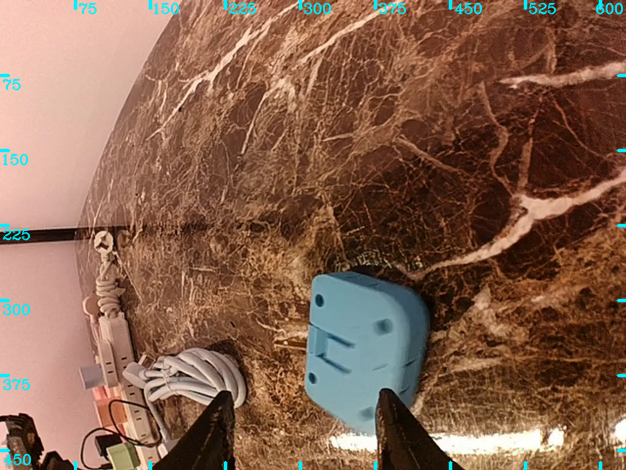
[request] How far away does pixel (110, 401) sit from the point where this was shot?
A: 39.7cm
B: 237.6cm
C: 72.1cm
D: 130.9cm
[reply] A
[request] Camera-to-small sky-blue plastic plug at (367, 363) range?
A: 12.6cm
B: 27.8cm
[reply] A
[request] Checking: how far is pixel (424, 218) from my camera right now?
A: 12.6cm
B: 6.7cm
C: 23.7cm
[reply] A
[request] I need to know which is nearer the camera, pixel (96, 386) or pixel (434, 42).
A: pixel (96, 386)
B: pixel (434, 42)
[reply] B
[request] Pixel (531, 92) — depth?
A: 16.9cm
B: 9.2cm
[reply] B
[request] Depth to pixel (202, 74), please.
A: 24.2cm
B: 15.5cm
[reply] A
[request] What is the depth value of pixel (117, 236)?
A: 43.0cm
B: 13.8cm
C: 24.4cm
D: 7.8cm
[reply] A
